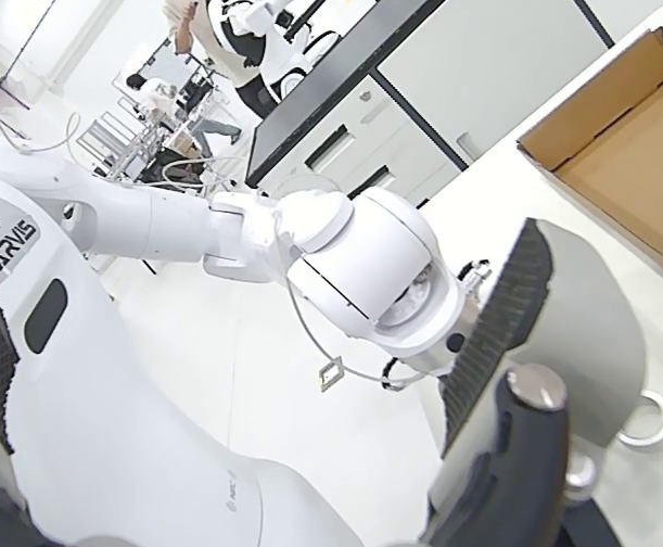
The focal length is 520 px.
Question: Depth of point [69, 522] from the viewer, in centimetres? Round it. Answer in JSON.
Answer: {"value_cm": 31}

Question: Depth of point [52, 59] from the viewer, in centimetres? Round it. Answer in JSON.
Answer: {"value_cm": 513}

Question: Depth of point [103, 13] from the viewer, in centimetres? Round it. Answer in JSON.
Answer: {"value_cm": 497}

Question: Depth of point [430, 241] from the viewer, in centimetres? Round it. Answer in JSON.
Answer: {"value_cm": 39}

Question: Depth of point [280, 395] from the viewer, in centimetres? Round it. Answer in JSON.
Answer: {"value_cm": 225}

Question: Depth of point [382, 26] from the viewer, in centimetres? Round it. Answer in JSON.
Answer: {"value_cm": 110}

